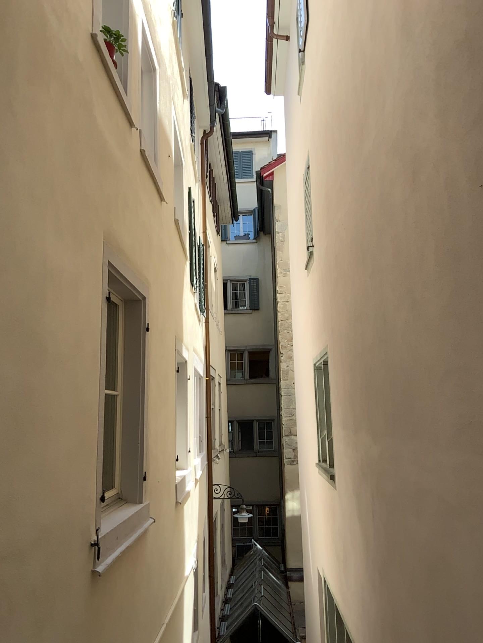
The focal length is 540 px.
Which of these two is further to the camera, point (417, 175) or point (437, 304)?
point (417, 175)

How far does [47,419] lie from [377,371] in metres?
2.02

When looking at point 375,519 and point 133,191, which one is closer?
point 375,519

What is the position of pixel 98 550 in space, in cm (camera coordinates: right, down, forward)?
(-79, 126, 294)

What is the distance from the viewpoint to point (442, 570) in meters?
2.26

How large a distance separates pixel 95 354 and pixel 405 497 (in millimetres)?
1827

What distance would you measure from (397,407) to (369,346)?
27.6 inches

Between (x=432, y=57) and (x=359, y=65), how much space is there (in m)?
1.46

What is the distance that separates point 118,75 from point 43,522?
8.78 feet

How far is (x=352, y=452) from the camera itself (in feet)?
14.3

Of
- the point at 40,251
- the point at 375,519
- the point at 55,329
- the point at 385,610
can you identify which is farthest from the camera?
the point at 375,519

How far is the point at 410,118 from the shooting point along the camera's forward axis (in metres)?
2.52

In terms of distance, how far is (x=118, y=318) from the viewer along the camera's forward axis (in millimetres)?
4027

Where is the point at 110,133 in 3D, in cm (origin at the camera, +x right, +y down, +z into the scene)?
(-79, -112, 323)

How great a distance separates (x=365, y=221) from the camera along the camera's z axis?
359 cm

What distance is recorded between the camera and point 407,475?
9.12 feet

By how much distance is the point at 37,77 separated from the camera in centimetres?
214

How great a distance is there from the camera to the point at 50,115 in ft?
7.46

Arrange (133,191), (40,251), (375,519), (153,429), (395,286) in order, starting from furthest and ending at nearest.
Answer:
(153,429), (133,191), (375,519), (395,286), (40,251)

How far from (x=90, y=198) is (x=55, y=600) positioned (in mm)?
1921

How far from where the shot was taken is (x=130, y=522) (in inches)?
135

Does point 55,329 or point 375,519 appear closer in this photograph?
point 55,329

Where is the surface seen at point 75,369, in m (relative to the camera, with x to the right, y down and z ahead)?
(-0.80, 0.24, 2.57)
